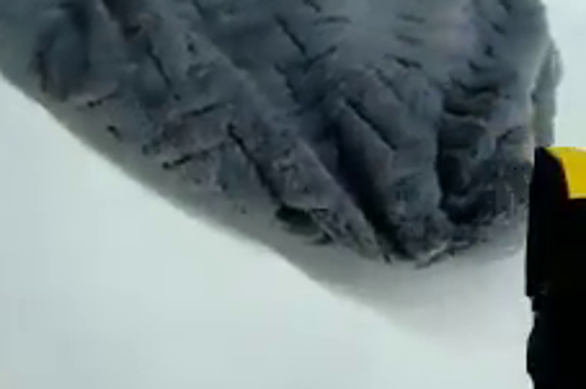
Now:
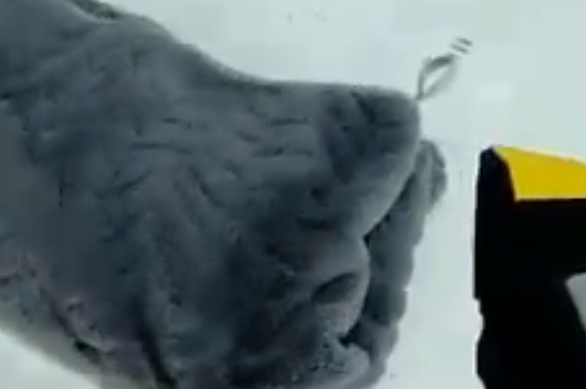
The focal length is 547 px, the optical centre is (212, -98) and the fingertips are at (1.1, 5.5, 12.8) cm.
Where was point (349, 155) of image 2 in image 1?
[493, 38]
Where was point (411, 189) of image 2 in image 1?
[545, 71]
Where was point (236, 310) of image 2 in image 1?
[432, 161]
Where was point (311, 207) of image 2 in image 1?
[472, 76]
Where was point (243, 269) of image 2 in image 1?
[436, 124]
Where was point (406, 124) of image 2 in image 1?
[538, 13]
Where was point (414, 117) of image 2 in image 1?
[542, 9]
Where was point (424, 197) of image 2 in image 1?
[552, 81]
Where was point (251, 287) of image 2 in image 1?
[441, 140]
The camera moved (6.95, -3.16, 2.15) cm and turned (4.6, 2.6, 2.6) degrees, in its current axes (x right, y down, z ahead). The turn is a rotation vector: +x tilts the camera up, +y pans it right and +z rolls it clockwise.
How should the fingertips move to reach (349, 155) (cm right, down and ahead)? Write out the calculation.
In image 1: (493, 38)
Lens distortion: too large to triangulate
Estimated depth ≈ 20.8 cm
Right of the camera ≈ 5.8 cm
Down from the camera ≈ 10.7 cm
Offset = (right, down, depth) - fingertips = (5.8, 10.7, 20.8) - (1.1, 5.5, 12.8) = (4.7, 5.2, 8.0) cm
Between the fingers? no
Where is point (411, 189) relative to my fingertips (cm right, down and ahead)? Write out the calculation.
In image 1: (545, 71)
Lens distortion: too large to triangulate
Estimated depth ≈ 20.2 cm
Right of the camera ≈ 8.6 cm
Down from the camera ≈ 12.5 cm
Offset = (right, down, depth) - fingertips = (8.6, 12.5, 20.2) - (1.1, 5.5, 12.8) = (7.5, 7.0, 7.4) cm
Between the fingers? no
